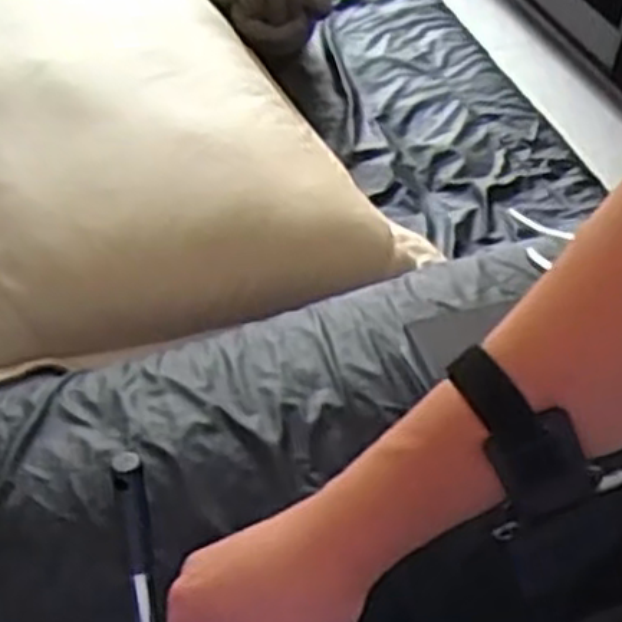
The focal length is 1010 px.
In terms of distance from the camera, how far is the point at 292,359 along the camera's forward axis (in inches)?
38.14

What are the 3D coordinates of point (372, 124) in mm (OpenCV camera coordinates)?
(96, -287, 1580)

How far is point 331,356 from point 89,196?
1.097 feet

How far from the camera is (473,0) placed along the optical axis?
2.59m

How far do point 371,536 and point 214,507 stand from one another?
1.420 ft

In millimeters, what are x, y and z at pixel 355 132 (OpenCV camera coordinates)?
(68, -270, 1558)

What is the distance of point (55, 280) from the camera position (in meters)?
1.03

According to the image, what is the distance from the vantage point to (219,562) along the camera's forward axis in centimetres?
43.8

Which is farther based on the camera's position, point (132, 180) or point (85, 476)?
point (132, 180)

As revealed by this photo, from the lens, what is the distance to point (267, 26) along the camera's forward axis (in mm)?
1648

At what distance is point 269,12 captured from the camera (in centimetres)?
163.7

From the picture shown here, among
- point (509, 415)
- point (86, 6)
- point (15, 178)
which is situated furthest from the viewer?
point (86, 6)

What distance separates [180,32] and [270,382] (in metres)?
0.69

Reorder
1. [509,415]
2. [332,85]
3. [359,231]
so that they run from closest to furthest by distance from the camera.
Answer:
1. [509,415]
2. [359,231]
3. [332,85]

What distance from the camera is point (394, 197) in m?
1.45

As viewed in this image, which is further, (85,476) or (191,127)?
(191,127)

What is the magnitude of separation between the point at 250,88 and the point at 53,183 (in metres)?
0.36

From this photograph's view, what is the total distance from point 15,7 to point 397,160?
1.861ft

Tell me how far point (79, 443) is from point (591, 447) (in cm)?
56.1

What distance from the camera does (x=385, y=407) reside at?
917mm

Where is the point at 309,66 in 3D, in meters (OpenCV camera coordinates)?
(-0.002, -0.398, 1.686)

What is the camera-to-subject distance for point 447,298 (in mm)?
1031

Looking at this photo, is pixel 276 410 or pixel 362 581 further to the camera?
pixel 276 410
